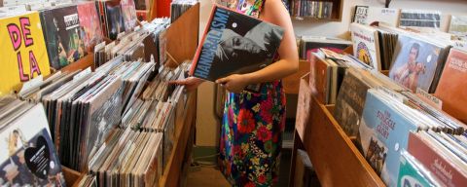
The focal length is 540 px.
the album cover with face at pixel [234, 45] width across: 0.36 m
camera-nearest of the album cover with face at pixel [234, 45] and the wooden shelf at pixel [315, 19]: The album cover with face
